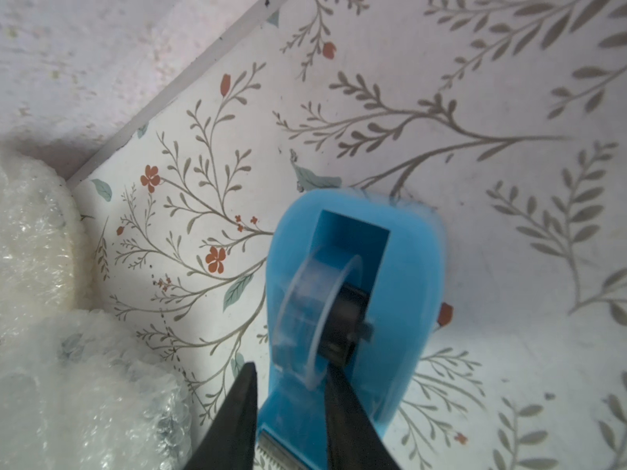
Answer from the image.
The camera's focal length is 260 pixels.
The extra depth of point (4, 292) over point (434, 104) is 54 mm.
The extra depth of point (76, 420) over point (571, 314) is 26 mm.
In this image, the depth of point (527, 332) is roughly 100 mm.
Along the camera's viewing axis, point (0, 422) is 102 mm out.
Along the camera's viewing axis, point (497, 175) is 102 mm out.
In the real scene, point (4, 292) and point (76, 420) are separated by 114 mm, point to point.
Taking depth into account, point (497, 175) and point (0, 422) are 223 mm apart.
